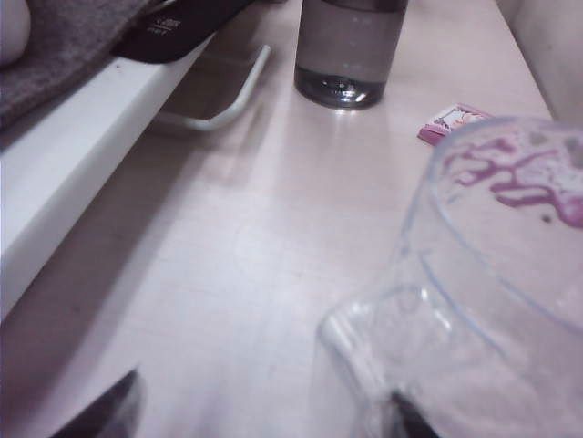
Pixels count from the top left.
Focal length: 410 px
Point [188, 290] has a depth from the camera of 18.0 centimeters.
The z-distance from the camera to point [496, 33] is 45.1 centimeters.
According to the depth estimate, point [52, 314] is 16.5 centimeters from the camera.
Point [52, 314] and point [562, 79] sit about 45.0 centimeters from each other.
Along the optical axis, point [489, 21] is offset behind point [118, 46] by 27.6 centimeters.
